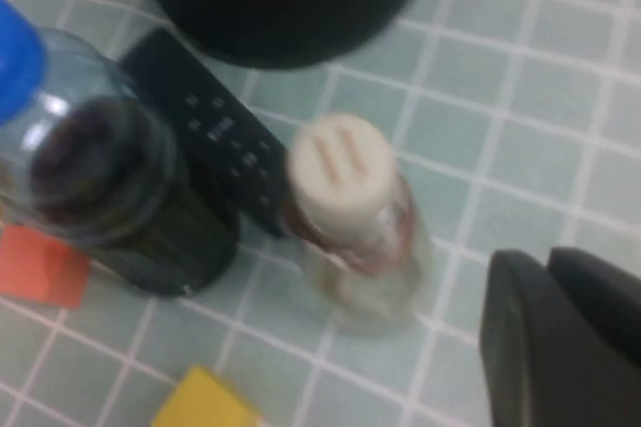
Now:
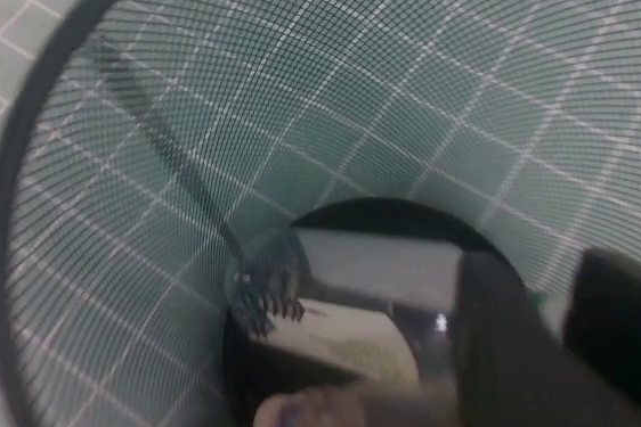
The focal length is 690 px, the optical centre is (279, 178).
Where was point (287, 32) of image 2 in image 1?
out of view
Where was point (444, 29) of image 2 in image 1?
out of view
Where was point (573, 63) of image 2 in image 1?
out of view
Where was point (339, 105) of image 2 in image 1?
out of view
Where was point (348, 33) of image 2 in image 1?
out of view
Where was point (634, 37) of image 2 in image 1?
out of view
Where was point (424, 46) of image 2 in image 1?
out of view
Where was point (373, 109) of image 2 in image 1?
out of view
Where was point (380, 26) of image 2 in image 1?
out of view
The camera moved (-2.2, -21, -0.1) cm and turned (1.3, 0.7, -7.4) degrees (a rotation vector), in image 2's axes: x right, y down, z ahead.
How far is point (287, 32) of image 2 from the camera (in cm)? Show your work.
Match in image 1: out of view, so can't triangulate
Estimated depth ≈ 66.2 cm
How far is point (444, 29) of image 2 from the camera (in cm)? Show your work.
Match in image 1: out of view, so can't triangulate
Estimated depth ≈ 62.7 cm
